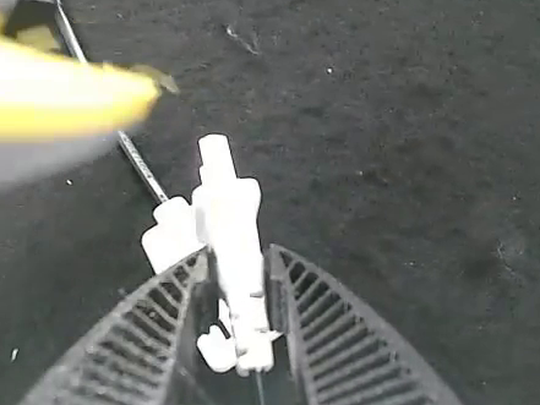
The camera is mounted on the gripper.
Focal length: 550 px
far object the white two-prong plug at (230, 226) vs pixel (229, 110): pixel (229, 110)
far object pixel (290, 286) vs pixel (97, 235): pixel (97, 235)
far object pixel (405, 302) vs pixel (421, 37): pixel (421, 37)
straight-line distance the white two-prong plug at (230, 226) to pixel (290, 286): 21 mm
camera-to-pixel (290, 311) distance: 107 mm
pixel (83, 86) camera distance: 107 mm
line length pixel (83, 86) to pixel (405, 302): 130 mm
